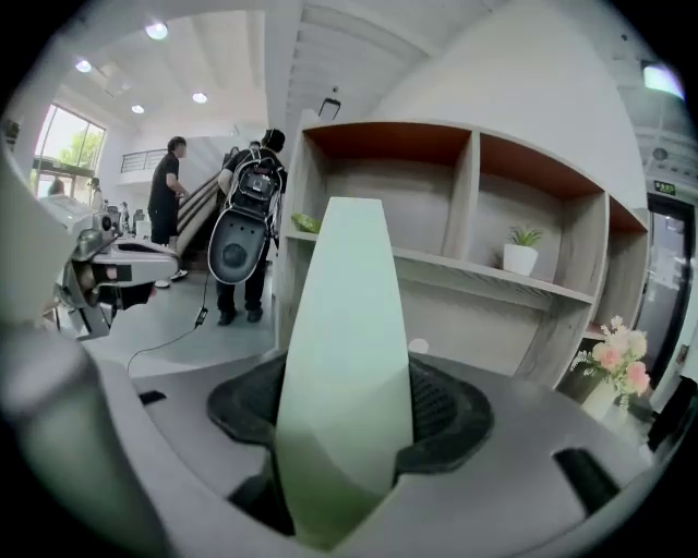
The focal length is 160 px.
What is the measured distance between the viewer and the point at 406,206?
1.121 feet

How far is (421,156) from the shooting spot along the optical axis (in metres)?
0.287

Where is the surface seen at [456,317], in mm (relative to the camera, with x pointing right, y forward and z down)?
(248, 334, 102)

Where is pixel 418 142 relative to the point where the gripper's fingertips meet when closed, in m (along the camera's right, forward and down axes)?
(0.134, 0.135, -0.295)

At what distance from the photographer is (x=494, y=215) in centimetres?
27.6

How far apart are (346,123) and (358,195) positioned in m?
0.165

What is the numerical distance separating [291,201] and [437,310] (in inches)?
15.35

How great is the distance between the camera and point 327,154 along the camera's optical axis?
0.350 meters

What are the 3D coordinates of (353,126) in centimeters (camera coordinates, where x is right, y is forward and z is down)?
(0.9, 23.2, -25.8)

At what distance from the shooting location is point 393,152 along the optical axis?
0.976 feet

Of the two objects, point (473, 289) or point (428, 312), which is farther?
point (428, 312)

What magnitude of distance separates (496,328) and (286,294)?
0.494 m

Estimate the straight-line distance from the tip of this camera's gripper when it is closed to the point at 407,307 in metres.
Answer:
0.302

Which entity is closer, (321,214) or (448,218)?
(448,218)

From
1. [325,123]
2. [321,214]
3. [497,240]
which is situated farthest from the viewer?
[321,214]

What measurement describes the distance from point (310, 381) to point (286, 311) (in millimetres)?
315

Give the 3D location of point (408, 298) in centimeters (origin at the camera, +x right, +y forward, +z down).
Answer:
(13.8, 36.6, 5.7)

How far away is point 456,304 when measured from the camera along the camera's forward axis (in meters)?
0.330

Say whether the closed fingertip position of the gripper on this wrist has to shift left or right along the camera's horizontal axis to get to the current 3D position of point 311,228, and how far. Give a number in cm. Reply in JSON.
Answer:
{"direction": "left", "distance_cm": 7.2}

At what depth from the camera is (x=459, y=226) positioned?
9.02 inches

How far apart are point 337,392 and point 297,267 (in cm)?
32.5

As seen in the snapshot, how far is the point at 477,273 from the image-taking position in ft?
0.662

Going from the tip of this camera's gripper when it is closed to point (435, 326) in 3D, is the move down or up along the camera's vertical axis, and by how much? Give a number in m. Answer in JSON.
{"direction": "down", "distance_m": 0.073}

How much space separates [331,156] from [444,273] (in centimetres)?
38.5

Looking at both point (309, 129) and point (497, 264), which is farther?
point (497, 264)

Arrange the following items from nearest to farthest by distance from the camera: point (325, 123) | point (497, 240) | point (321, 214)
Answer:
point (325, 123), point (497, 240), point (321, 214)

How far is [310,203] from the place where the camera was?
1.148 ft
